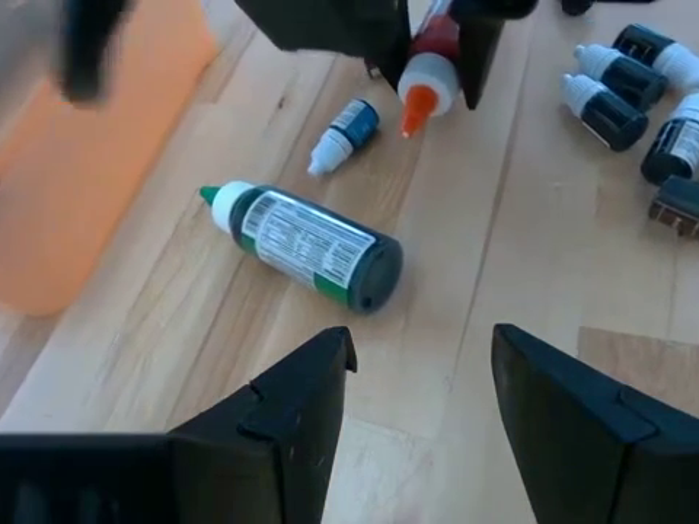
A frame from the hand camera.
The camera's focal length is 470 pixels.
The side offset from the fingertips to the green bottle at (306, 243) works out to 4.0 cm left.
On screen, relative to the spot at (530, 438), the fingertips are higher.
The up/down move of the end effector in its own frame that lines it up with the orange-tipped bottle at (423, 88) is 5.9 cm up.
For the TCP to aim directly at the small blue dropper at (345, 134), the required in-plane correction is 2.8 cm left and 3.6 cm up.
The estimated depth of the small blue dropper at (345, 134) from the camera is 24.8 cm.
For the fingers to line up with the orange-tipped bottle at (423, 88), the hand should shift 1.0 cm right.
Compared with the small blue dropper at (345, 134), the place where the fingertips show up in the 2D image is lower.
